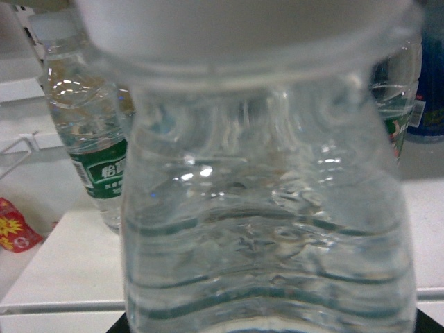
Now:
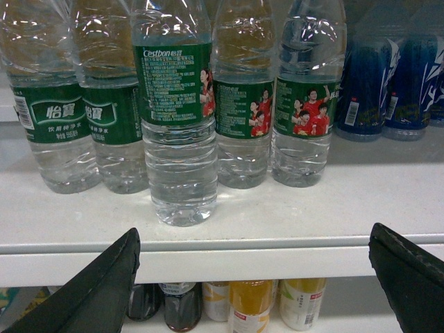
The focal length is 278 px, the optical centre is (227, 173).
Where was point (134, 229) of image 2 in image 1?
on the gripper
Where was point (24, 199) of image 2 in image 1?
[92, 244]
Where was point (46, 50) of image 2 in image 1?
[94, 117]
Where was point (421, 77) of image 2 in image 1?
out of view
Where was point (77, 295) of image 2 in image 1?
on the gripper
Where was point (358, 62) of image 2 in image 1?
[425, 55]
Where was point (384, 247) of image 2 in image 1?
on the gripper
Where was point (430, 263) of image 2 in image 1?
on the gripper
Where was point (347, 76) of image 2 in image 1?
hidden
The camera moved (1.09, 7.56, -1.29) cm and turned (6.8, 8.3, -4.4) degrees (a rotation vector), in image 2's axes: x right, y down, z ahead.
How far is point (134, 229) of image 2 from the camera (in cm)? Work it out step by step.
Same point in image 1: it moves with the camera, so can't triangulate
Estimated depth ~ 9.8 cm
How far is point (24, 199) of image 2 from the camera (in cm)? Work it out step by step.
Same point in image 1: (92, 244)
Lens distortion: small
Corrected for the turn = (92, 244) rotated by (-6.8, -8.3, 4.4) degrees = (24, 275)
Shift in y = 275 - 199 = 76 px
Pixels from centre = 275 - 173 = 102 px
Depth = (focal length * move down - pixels from centre * move ahead) / shift = (278 * 7.56 - 102 * (-1.29)) / 76 = (2101.68 - (-131.58)) / 76 = 2233.26 / 76 = 29.4 cm
